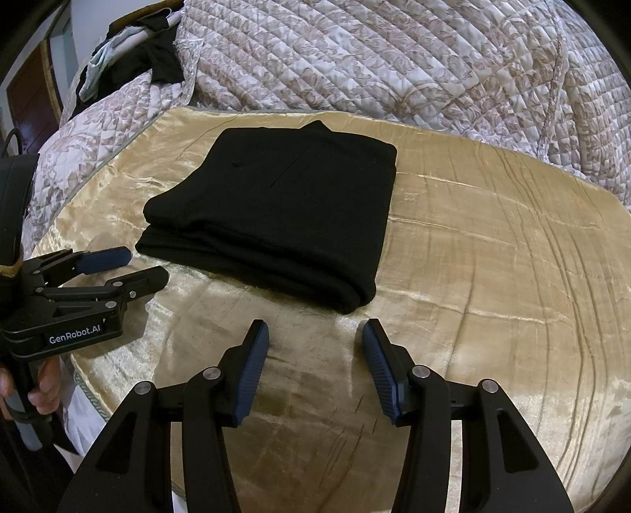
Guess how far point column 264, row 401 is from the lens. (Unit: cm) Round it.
Approximately 10 cm.

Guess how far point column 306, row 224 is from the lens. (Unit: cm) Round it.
Approximately 13 cm.

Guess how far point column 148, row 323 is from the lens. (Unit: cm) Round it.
Approximately 13 cm.

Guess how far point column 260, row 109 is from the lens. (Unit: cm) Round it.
Approximately 41 cm.

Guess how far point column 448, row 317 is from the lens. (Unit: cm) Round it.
Approximately 12 cm.

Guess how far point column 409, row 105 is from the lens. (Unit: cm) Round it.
Approximately 32 cm.

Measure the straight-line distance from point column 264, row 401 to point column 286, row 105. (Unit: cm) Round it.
Approximately 48 cm.

